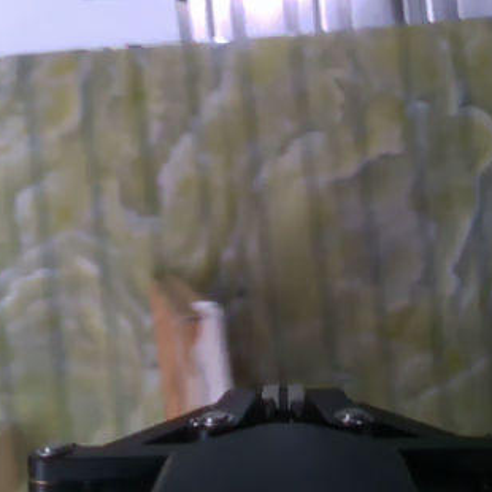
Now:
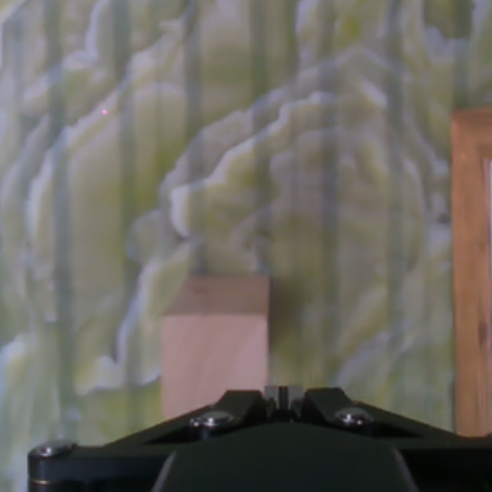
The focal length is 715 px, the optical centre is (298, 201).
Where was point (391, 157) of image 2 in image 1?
[105, 316]
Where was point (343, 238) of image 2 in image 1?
[71, 386]
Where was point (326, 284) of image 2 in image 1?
[60, 426]
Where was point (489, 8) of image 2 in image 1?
[173, 190]
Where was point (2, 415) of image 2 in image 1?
out of view
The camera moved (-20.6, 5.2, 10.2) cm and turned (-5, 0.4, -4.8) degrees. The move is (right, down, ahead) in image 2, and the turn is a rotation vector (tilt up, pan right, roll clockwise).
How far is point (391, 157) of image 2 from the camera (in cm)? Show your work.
Same point in image 1: (105, 316)
Lens distortion: small
Without the rotation = (105, 316) rotated by (5, -0.4, 4.8) degrees = (95, 236)
Parallax in x = 95 - 391 = -296 px
Pixels from centre = 95 - 298 = -203 px
Depth = (focal length × move right - pixels from centre × move ahead) / parallax = (715 × (-20.6) - (-203) × 10.2) / (-296) = (-14729 - (-2070.6)) / (-296) = -12658.4 / (-296) = 42.8 cm
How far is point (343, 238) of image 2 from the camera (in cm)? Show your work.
Same point in image 1: (71, 386)
Lens distortion: small
Without the rotation = (71, 386) rotated by (5, -0.4, 4.8) degrees = (58, 302)
Parallax in x = 58 - 343 = -285 px
Pixels from centre = 58 - 298 = -240 px
Depth = (focal length × move right - pixels from centre × move ahead) / parallax = (715 × (-20.6) - (-240) × 10.2) / (-285) = (-14729 - (-2448)) / (-285) = -12281 / (-285) = 43.1 cm
